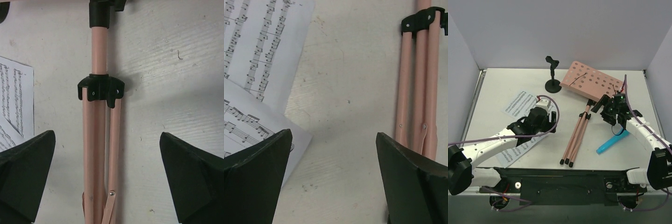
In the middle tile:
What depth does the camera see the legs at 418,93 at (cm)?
~26.6 cm
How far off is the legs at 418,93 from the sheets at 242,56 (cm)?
~25.3 cm
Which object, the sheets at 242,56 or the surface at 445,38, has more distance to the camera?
the surface at 445,38
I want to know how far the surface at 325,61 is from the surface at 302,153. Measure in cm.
~13.8 cm
